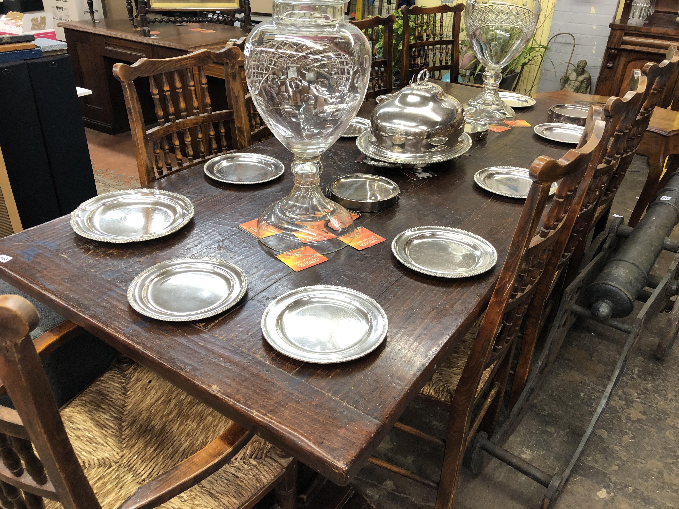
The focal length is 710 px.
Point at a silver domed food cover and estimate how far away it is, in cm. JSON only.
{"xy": [416, 125], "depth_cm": 202.9}
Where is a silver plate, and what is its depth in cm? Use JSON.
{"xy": [324, 324], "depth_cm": 156.5}
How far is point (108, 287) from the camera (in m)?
1.63
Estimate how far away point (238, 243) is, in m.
1.78
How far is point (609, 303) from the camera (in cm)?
216.9
